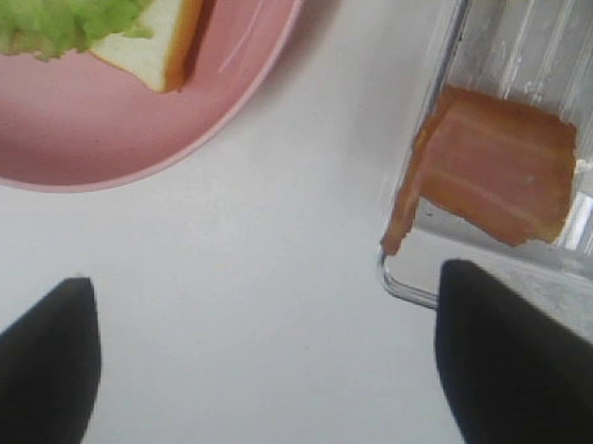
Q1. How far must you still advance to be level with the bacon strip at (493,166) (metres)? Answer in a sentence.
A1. The approach-axis offset between the TCP and the bacon strip at (493,166) is 0.116 metres.

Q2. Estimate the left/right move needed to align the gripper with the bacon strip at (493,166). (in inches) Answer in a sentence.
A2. The arm's lateral step to align the jaws with the bacon strip at (493,166) is 3.2 inches to the right.

